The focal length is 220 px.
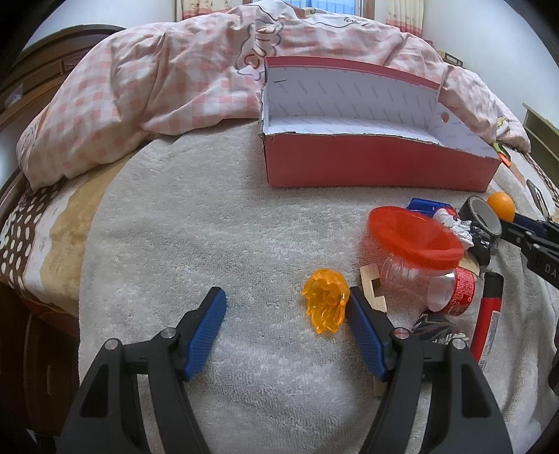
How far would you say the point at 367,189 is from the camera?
0.172 meters

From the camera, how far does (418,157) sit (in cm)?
14.8

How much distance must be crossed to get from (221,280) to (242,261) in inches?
0.72

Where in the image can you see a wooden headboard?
(42,63)

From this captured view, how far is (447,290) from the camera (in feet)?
0.294

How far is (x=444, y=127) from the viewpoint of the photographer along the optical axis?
0.236m

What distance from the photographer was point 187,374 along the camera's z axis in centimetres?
5.8

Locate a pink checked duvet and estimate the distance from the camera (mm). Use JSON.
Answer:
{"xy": [157, 80], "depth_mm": 209}

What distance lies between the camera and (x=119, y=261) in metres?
0.127

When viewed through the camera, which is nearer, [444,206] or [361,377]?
[361,377]

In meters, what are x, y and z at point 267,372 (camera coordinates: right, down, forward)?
(-0.008, 0.069, 0.090)

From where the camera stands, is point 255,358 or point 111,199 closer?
point 255,358

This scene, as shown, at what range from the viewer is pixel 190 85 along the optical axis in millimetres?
221

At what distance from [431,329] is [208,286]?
0.131 m

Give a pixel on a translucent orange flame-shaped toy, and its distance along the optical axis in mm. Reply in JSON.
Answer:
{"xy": [327, 302], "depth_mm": 107}

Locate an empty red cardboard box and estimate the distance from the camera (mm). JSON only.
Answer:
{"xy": [377, 164], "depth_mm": 156}

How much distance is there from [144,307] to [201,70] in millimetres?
294

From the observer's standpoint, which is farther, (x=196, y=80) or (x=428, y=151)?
(x=196, y=80)

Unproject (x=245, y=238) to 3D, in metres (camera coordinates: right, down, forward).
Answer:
(-0.026, 0.002, 0.142)

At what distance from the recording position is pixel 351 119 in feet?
0.879

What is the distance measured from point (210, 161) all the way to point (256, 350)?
0.183 metres
